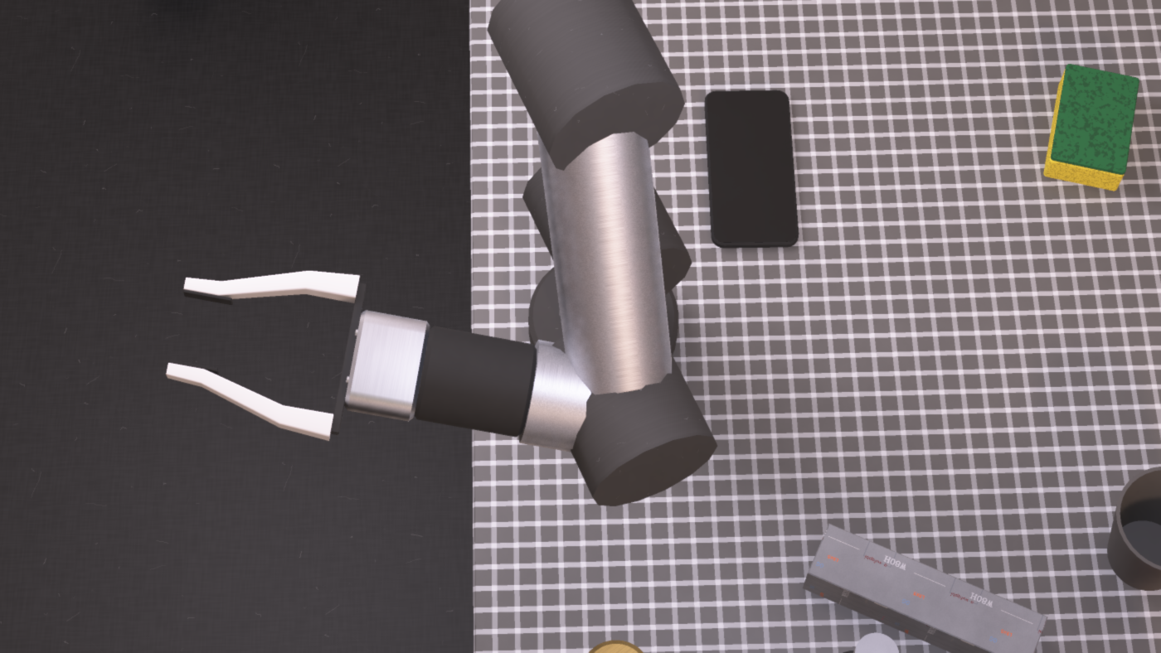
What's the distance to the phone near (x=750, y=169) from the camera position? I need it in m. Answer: The phone near (x=750, y=169) sits about 1.78 m away.
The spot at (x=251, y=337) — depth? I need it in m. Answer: I'd estimate 2.48 m.
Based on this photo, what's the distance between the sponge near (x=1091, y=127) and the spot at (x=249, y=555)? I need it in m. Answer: ~1.11 m
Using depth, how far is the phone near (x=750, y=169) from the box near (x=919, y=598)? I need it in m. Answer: Looks like 0.42 m.
